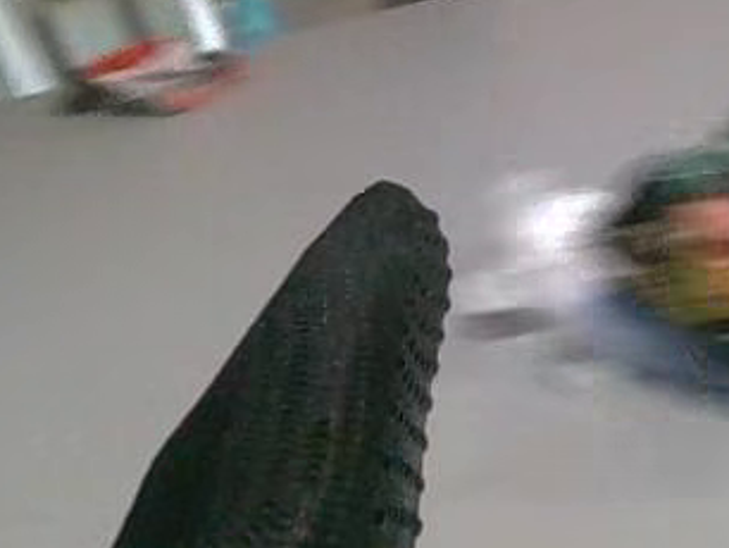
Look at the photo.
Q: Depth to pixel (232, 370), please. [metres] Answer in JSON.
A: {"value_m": 0.074}
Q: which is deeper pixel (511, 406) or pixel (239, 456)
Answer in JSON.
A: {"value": "pixel (511, 406)"}
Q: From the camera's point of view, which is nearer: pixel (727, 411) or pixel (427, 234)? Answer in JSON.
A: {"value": "pixel (427, 234)"}
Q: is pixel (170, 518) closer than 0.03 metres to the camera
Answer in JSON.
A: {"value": false}
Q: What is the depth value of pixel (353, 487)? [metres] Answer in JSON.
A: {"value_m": 0.068}
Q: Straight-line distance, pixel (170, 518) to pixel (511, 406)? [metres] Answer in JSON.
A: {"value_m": 0.186}
